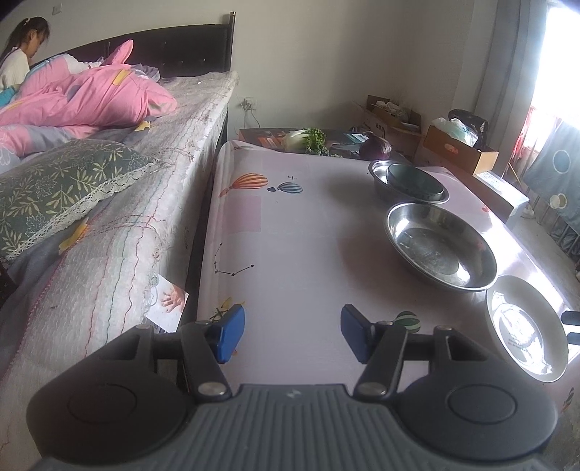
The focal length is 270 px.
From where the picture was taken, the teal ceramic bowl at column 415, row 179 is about 49.6 cm away.
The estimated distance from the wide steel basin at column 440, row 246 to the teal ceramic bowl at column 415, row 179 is 17.0 cm.
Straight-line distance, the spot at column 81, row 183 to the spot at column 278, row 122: 181.4 cm.
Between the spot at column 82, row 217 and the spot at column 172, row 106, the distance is 59.1 cm.
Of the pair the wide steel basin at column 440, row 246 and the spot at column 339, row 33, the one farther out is the spot at column 339, row 33.
